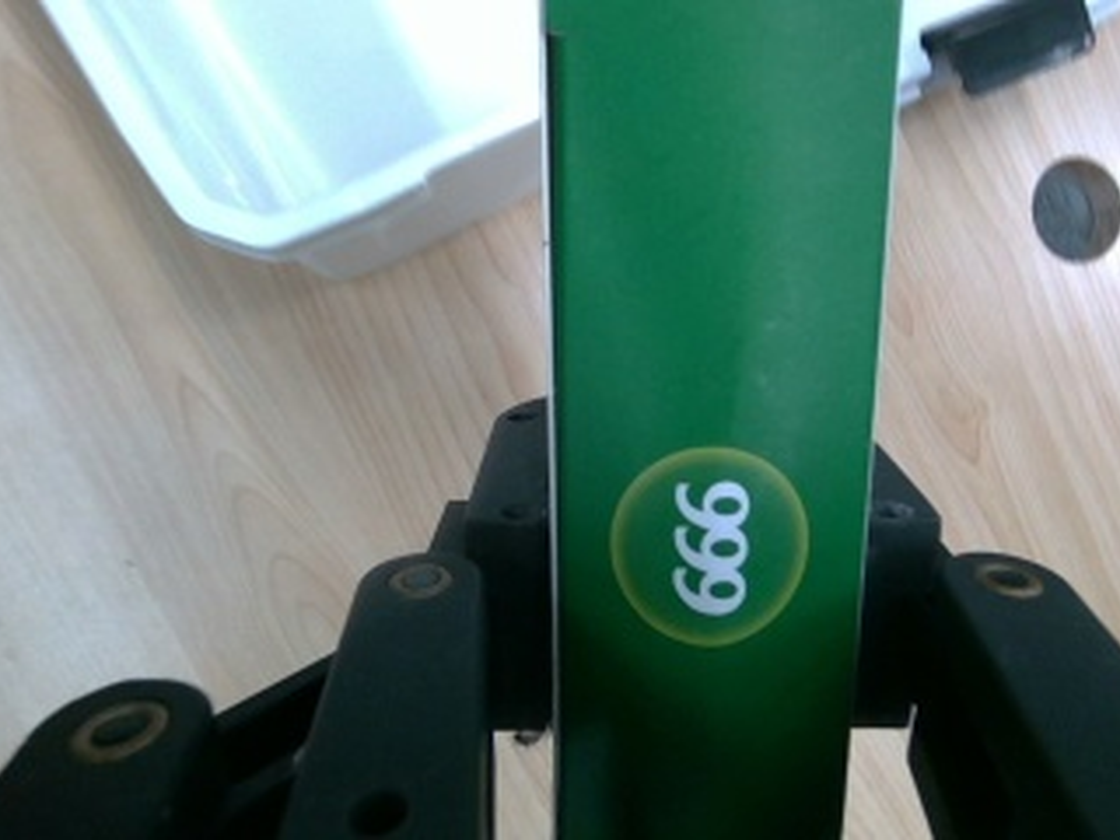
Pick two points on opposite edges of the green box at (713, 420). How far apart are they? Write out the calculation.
True size ~ 2.8 cm
Endpoints: (554, 420), (869, 420)
Size in the image = 869 - 554 = 315 px
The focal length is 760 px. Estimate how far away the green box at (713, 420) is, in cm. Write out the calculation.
Depth = focal length * true size / size in the image = 760 * 2.8 / 315 = 6.8 cm
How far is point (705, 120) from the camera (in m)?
0.063
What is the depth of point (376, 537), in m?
0.300
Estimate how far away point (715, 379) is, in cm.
6.7
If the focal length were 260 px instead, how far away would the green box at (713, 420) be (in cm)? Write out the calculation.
Depth = focal length * true size / size in the image = 260 * 2.8 / 315 = 2.3 cm
